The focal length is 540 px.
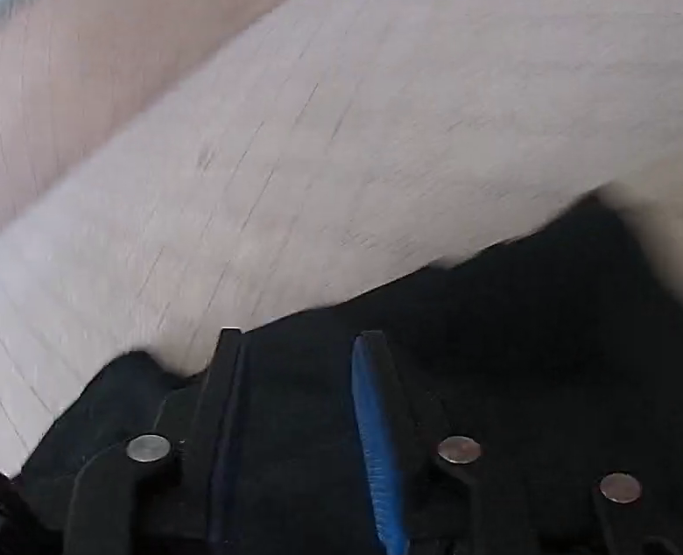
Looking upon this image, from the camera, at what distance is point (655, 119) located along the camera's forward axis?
0.207m

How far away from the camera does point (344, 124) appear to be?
316 mm

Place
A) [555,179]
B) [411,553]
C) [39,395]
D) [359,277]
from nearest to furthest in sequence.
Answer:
[411,553], [555,179], [359,277], [39,395]

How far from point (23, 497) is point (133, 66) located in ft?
1.772

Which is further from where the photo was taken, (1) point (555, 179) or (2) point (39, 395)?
(2) point (39, 395)

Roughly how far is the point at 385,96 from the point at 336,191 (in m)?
0.069

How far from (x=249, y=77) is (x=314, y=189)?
0.166 metres

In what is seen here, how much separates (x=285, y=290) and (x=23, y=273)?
34.2 cm

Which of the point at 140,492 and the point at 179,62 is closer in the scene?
the point at 140,492

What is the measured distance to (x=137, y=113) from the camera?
0.547m

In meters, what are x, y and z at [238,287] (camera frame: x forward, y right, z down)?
(0.298, -0.057, 0.006)

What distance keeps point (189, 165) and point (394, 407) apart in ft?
1.124

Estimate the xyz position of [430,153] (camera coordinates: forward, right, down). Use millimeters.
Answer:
(269, 46, -63)

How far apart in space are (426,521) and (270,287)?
22.1cm

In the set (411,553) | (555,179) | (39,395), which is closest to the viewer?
(411,553)

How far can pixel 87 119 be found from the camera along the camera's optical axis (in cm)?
54.2

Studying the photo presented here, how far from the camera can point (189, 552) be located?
0.066 meters

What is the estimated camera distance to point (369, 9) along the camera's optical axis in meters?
0.367

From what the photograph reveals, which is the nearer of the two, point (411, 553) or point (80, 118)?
point (411, 553)

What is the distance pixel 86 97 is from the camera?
52.5 cm

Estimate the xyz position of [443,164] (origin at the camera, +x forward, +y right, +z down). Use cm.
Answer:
(26.1, 5.1, -5.5)

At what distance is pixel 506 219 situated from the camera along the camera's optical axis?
0.747 ft

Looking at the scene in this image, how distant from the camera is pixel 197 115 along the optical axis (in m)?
0.429
